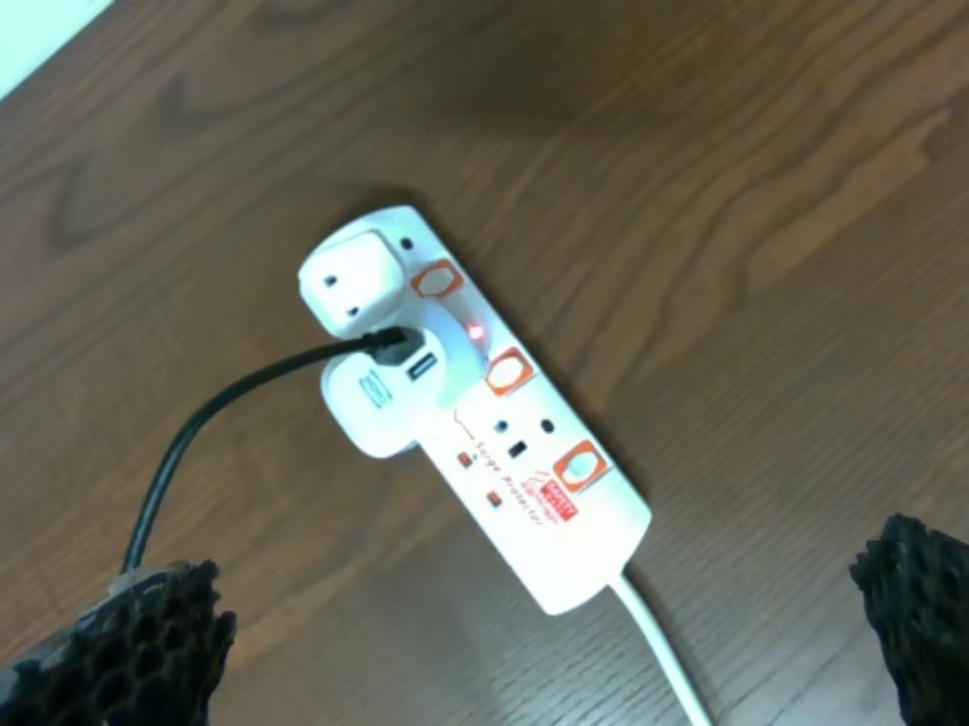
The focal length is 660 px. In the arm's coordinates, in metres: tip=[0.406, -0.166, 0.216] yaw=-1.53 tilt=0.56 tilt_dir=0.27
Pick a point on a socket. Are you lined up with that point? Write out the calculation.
Socket: at (481, 412)
Where the gripper would land: (583, 488)
Offset right in the picture ≈ -0.047 m
Offset up in the picture ≈ 0.034 m
Picture right, in the arm's axes = (cos(yaw), sin(yaw)) = (cos(-1.53), sin(-1.53)) = (0.041, -0.999)
Picture up, in the arm's axes = (-sin(yaw), cos(yaw)) = (0.999, 0.041)
Move = offset right * picture right + offset up * picture up = -0.047 * (0.041, -0.999) + 0.034 * (0.999, 0.041) = (0.032, 0.048) m
Target = tip + move = (0.406, -0.166) + (0.032, 0.048) = (0.438, -0.118) m
Length of the move = sqrt(0.032^2 + 0.048^2) = 0.058 m
Lined up (within 0.02 m)? 0.058 >= 0.02, so no
